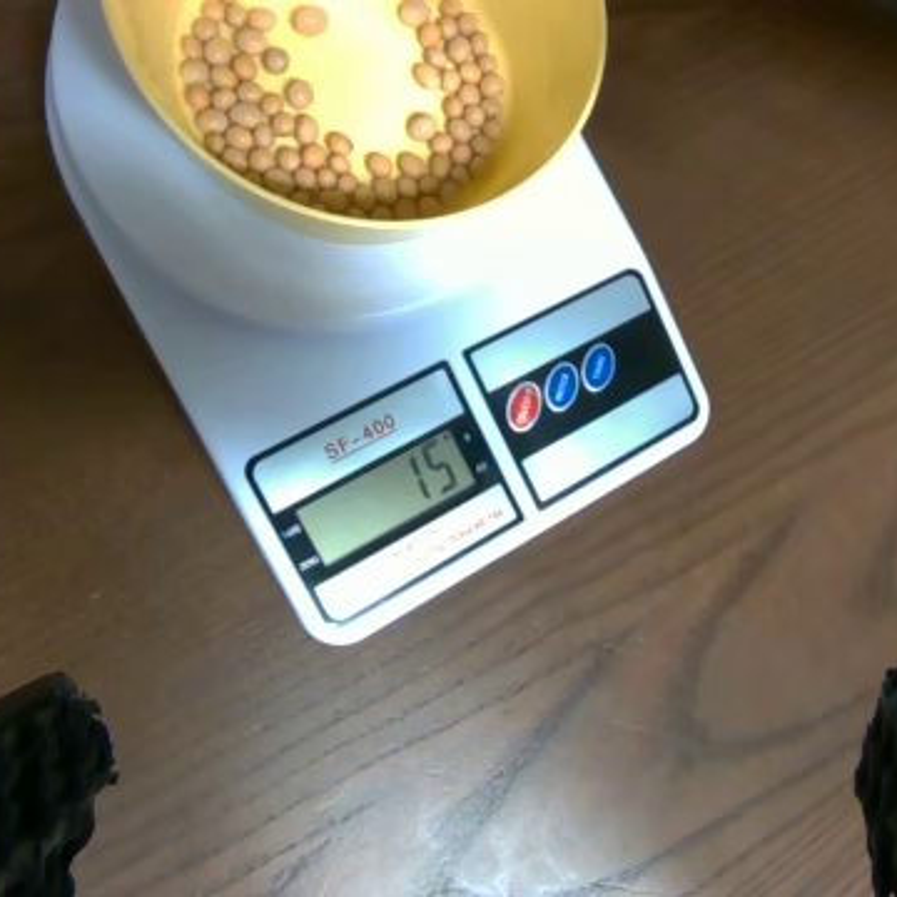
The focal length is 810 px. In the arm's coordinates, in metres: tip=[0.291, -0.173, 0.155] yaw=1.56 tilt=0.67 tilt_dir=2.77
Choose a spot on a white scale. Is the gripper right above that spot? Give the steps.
White scale: pixel (437, 384)
Where the gripper would land: (350, 644)
Offset right in the image ≈ 0.022 m
Offset up in the image ≈ 0.076 m
Image right, in the arm's axes = (cos(yaw), sin(yaw)) = (cos(1.56), sin(1.56)) = (0.011, 1.000)
Image up, in the arm's axes = (-sin(yaw), cos(yaw)) = (-1.000, 0.011)
Move = offset right × image right + offset up × image up = 0.022 × (0.011, 1.000) + 0.076 × (-1.000, 0.011) = (-0.076, 0.023) m
Target = tip + move = (0.291, -0.173) + (-0.076, 0.023) = (0.215, -0.150) m
Distance to move = √((-0.076)² + 0.023²) = 0.079 m
Lined up (within 0.02 m)? 0.079 ≥ 0.02, so no
